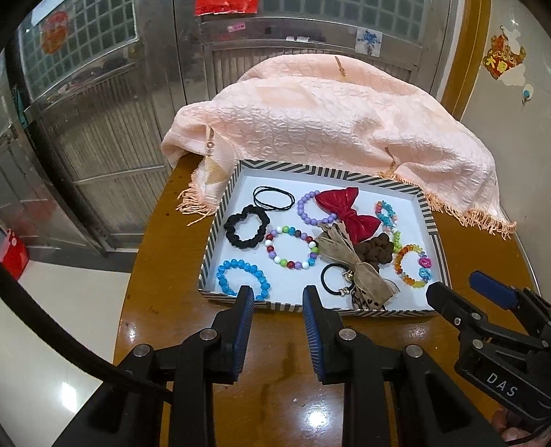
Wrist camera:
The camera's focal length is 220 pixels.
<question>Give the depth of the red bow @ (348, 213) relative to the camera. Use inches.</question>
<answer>Roughly 12.2 inches.</answer>
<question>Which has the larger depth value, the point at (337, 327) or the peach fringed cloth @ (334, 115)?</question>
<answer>The peach fringed cloth @ (334, 115) is the more distant one.</answer>
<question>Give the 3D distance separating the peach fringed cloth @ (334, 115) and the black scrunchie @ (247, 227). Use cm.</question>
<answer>I'd say 24.1 centimetres.</answer>
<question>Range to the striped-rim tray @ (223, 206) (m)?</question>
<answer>Its depth is about 0.303 metres.</answer>
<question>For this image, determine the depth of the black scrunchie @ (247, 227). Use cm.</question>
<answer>I'd say 31.8 centimetres.</answer>
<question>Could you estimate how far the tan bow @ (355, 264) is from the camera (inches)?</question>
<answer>It's 10.1 inches away.</answer>
